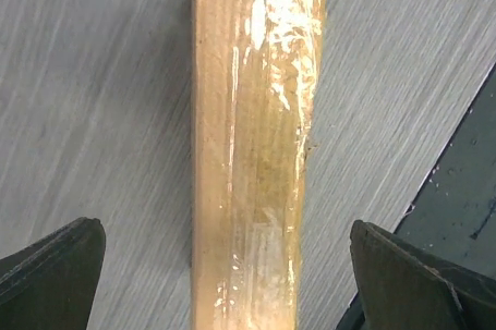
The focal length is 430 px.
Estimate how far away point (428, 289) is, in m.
0.093
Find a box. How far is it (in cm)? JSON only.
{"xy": [258, 15], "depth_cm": 16.6}
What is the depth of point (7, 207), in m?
0.268
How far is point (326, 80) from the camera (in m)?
0.275
